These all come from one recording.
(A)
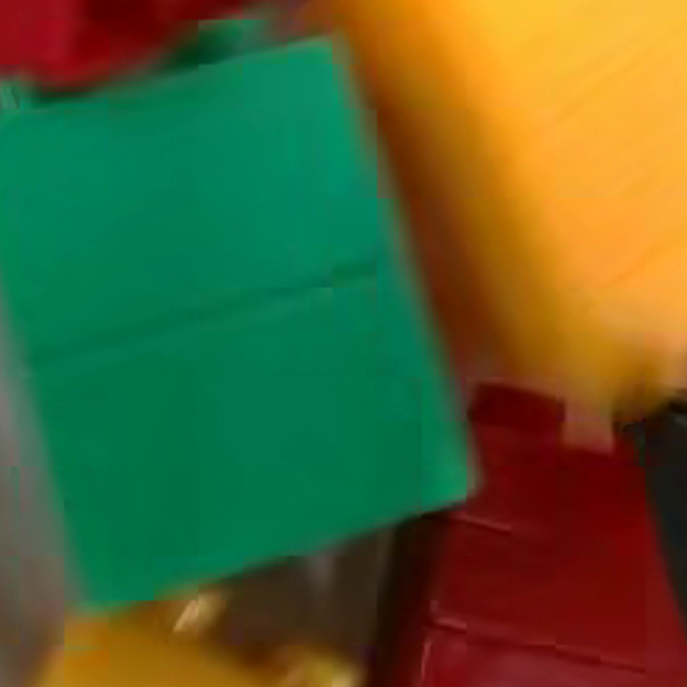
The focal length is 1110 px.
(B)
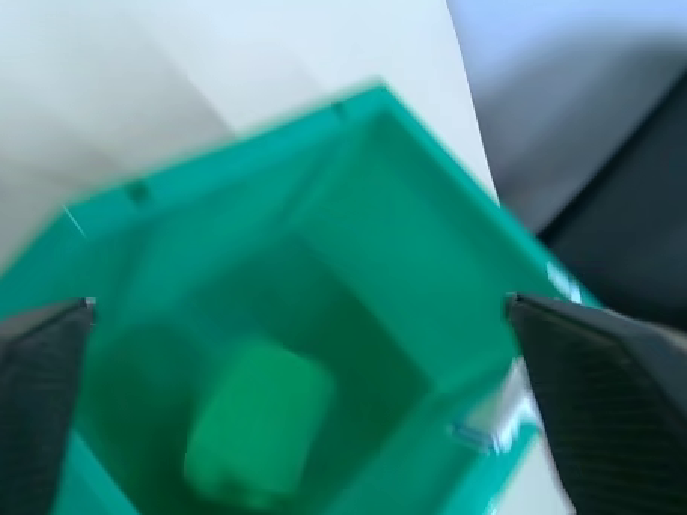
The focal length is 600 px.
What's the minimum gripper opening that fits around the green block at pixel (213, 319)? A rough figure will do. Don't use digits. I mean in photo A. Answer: Three centimetres
